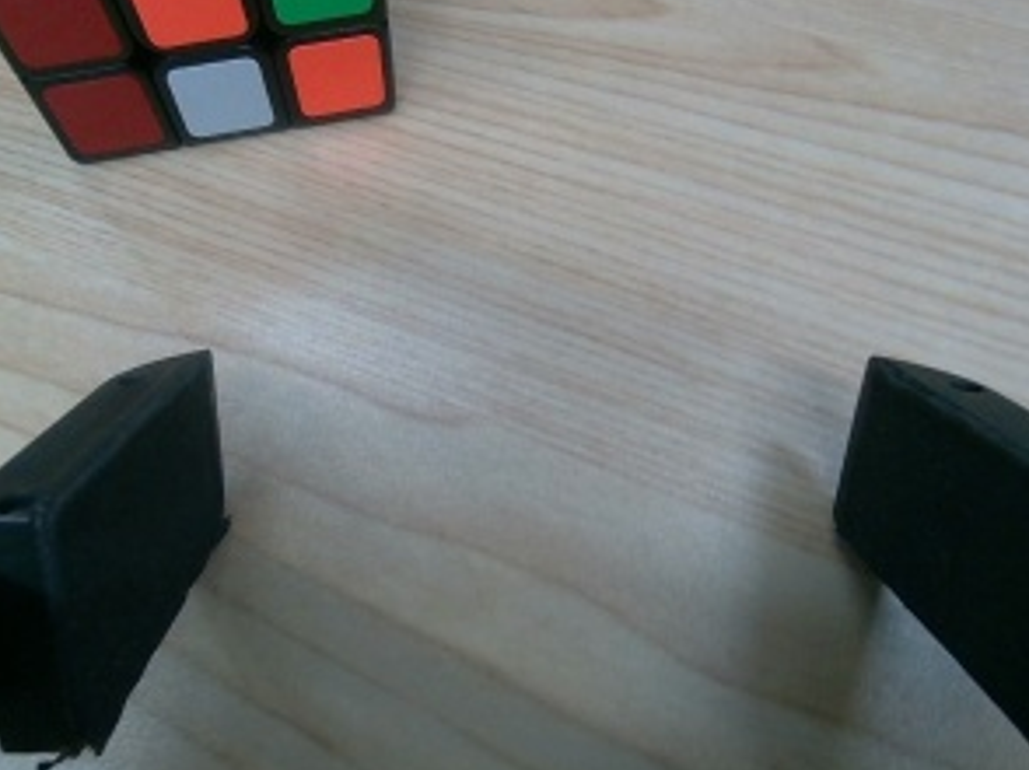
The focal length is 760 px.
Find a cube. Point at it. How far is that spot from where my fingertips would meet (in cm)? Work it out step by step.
Where the fingertips would meet: at (514, 407), depth ≈ 11.2 cm
Cube: at (187, 36), depth ≈ 11.0 cm
Forward = object depth − fingertip depth = 11.0 − 11.2 = -0.2 cm
Right of the fingertips ≈ -4.8 cm
Down from the fingertips ≈ -5.4 cm
Total distance = √(forward² + right² + down²) = √((-0.2)² + (-4.8)² + (-5.4)²) = 7.2 cm
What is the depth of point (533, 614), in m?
0.094
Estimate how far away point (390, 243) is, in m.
0.120
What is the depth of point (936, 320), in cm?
11.3
